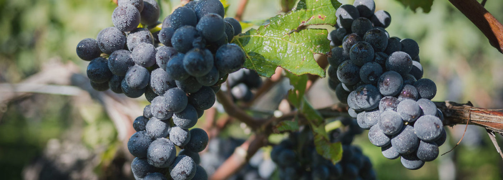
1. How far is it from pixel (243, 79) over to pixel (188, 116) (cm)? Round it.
~16cm
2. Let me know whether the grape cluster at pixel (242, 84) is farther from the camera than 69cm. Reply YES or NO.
NO
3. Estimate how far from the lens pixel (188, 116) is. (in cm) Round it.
The camera is 18cm from pixel (188, 116).
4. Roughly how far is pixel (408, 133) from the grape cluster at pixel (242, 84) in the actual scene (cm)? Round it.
Estimated: 18cm.
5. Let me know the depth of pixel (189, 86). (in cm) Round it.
18cm from the camera.
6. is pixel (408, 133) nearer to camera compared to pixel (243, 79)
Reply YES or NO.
YES
